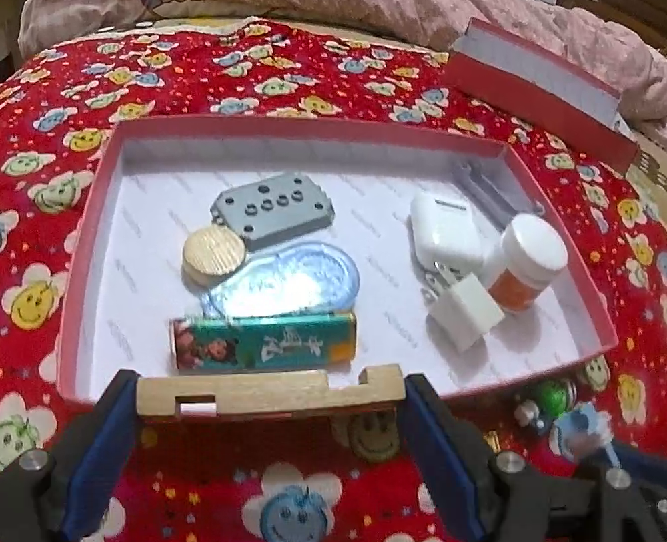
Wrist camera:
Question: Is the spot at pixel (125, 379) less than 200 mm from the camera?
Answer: yes

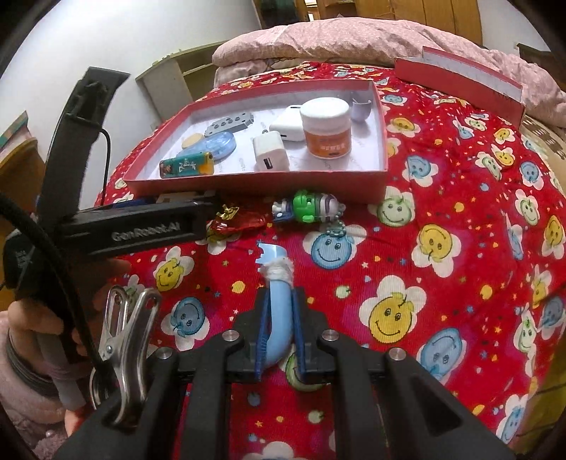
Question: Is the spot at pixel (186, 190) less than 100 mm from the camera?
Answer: no

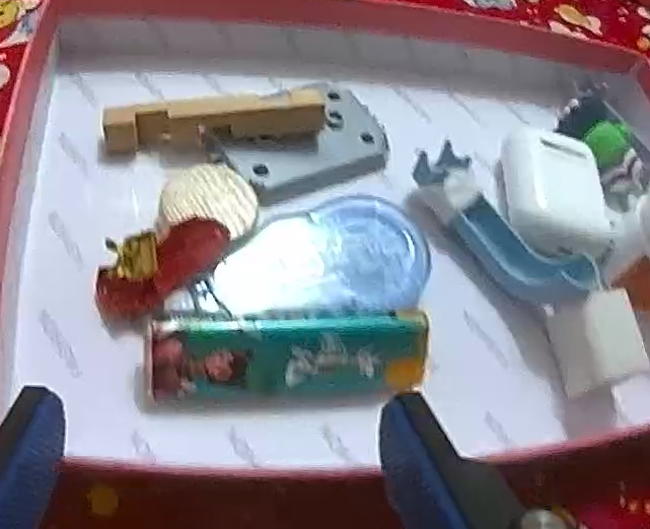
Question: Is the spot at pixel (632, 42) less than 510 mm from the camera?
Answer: yes

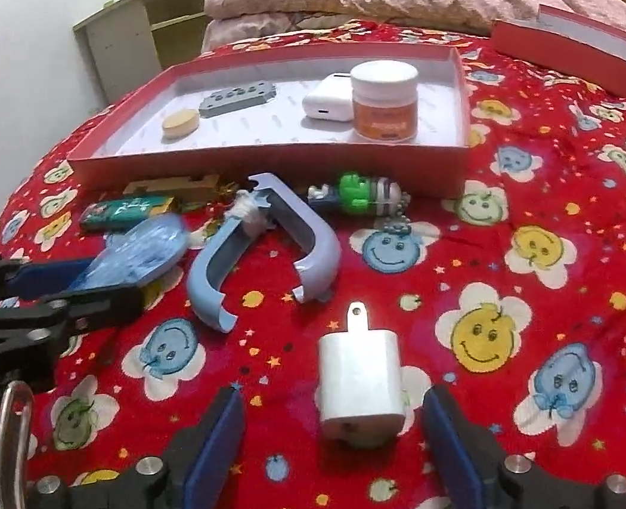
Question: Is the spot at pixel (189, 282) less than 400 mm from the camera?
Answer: yes

